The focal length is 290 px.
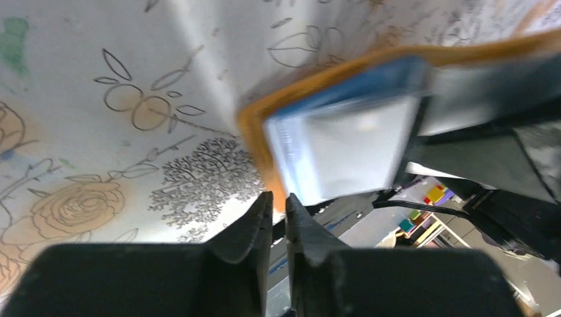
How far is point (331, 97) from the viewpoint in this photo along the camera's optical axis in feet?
0.40

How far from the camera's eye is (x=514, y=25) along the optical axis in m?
0.25

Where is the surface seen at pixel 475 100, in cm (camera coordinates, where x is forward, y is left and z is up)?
(13.0, -9.0, 2.8)

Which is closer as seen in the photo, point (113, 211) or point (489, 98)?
point (113, 211)

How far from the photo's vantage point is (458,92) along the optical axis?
0.13 meters

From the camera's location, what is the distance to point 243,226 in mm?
96

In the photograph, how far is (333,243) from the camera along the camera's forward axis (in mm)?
81

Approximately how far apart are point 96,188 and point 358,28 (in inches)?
4.71

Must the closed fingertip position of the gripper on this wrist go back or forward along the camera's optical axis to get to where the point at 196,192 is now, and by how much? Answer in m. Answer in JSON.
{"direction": "back", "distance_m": 0.019}

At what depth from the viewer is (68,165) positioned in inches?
3.28

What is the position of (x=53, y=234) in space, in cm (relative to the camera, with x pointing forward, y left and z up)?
(9.7, 7.8, -2.5)

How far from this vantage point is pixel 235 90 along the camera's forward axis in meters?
0.10

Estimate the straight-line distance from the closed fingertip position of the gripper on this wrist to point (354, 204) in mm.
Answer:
182

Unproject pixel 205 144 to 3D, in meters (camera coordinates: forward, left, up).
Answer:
(0.113, 0.030, 0.007)

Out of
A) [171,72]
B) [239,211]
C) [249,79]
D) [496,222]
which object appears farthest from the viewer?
[496,222]

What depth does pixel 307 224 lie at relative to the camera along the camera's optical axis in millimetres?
98

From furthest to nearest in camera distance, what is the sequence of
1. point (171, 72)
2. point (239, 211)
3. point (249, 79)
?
point (239, 211) → point (249, 79) → point (171, 72)

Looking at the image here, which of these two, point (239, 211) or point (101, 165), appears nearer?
point (101, 165)

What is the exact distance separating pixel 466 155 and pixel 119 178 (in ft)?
0.50

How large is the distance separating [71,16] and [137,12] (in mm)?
14

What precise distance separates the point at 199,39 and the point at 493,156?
13.4 cm

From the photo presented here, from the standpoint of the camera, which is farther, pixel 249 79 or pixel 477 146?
pixel 477 146

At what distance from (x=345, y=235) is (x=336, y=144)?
278 millimetres

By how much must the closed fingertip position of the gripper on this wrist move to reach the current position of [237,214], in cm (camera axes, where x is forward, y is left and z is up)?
(1.9, 2.4, -1.3)

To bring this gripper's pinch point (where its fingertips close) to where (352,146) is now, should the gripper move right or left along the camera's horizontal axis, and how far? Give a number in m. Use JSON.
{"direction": "right", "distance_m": 0.038}

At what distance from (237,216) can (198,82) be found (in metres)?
0.10

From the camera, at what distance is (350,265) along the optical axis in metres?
0.03
